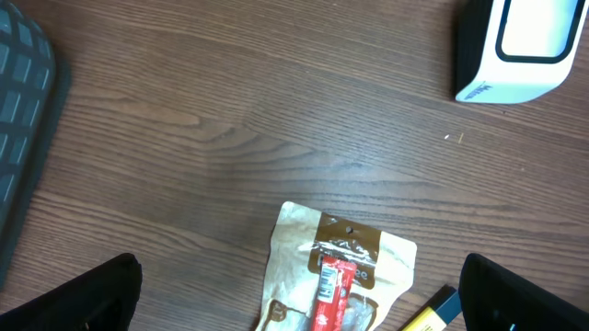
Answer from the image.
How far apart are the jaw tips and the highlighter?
29.2 cm
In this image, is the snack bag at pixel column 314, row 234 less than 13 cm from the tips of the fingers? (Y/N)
N
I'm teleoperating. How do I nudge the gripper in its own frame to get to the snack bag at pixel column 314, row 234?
right 1.9 cm, down 13.3 cm and forward 18.3 cm
